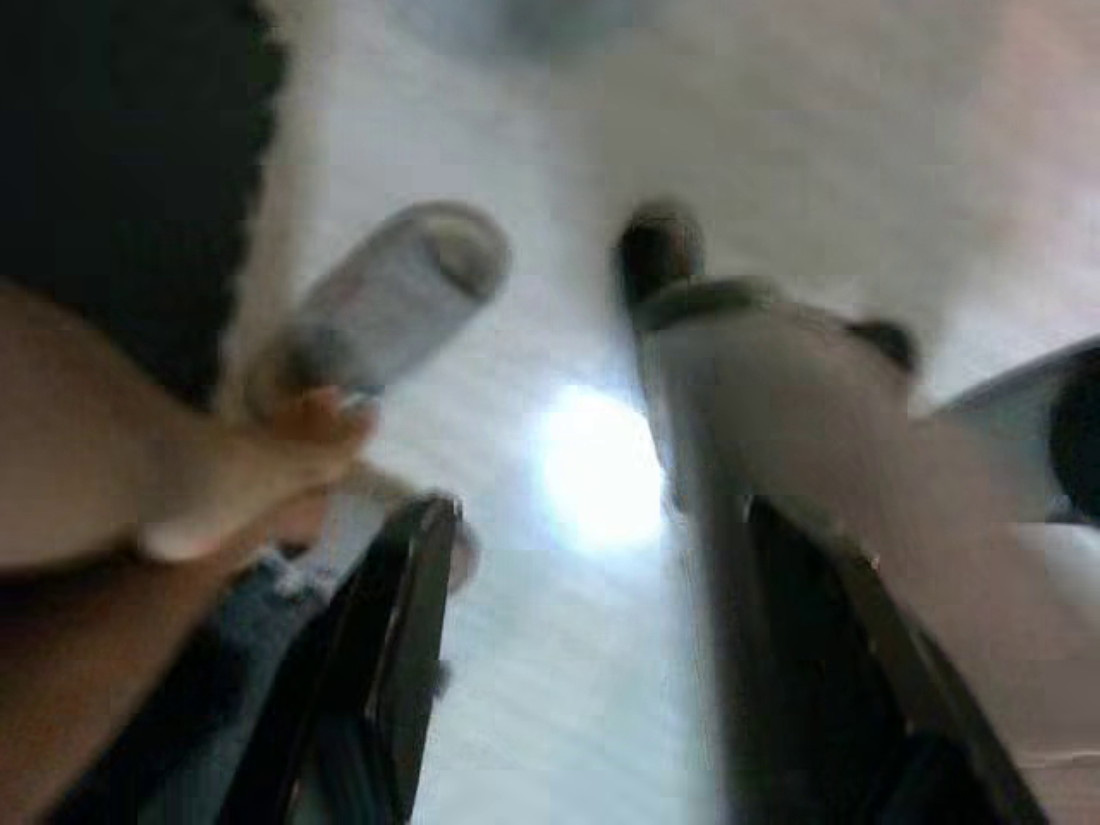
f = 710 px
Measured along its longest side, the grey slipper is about 0.233 m.
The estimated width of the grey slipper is 0.105 m.
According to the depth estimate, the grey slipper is 0.604 m from the camera.
